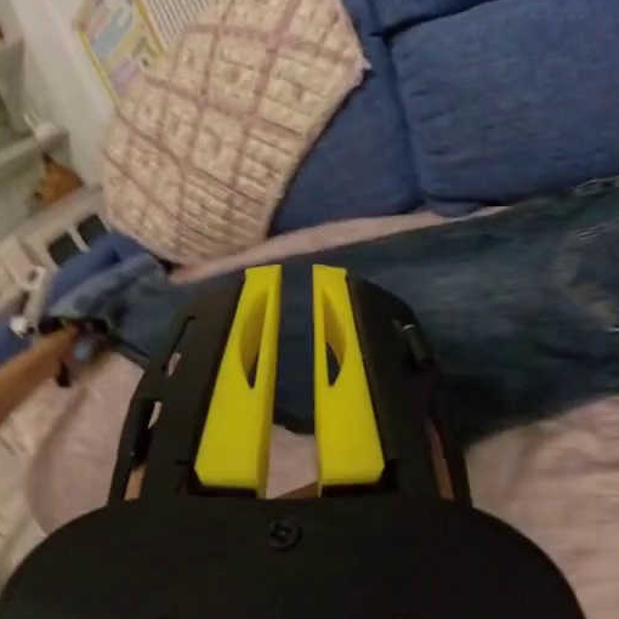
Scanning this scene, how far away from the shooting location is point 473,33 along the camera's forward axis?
0.46 m

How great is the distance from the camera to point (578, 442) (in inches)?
10.64

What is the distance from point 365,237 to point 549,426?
1.860 feet

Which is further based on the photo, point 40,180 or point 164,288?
point 40,180

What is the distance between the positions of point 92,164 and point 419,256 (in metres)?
2.26

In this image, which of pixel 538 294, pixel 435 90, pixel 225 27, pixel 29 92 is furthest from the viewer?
pixel 29 92

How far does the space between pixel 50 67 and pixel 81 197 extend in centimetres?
101.4

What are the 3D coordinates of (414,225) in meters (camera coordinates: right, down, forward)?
(0.236, -0.185, 0.727)

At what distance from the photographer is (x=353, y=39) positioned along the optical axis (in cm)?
60.9

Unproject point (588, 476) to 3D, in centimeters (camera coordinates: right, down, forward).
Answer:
(26.2, 16.6, 24.2)

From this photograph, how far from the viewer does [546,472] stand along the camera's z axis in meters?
0.27

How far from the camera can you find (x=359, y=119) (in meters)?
0.68

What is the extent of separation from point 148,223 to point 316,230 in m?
0.71

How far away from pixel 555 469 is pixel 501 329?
0.19 meters

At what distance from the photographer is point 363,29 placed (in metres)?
0.62

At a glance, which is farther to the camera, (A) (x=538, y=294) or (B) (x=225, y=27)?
(B) (x=225, y=27)

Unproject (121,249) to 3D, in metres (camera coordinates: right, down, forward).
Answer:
(-0.860, -0.258, 1.412)

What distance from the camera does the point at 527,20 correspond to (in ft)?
1.29

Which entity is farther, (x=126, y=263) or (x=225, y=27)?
(x=126, y=263)

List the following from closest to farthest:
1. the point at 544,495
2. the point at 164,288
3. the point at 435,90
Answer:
1. the point at 544,495
2. the point at 435,90
3. the point at 164,288

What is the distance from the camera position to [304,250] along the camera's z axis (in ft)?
2.78

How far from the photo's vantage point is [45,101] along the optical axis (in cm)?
166.9

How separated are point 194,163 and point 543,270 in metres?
0.94
